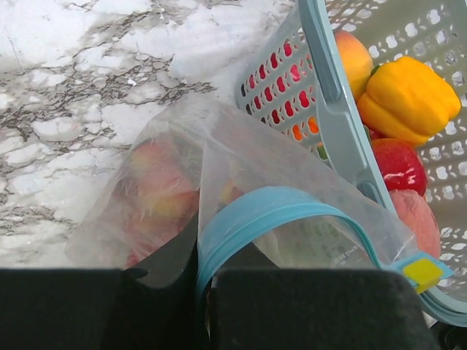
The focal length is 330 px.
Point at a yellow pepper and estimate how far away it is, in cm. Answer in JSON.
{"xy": [407, 104], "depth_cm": 30.3}
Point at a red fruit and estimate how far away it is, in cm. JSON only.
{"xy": [398, 160], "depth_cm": 29.8}
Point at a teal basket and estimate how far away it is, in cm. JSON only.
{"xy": [406, 8], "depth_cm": 33.0}
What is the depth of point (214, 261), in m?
0.084
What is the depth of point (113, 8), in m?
0.338
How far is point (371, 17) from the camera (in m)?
0.352
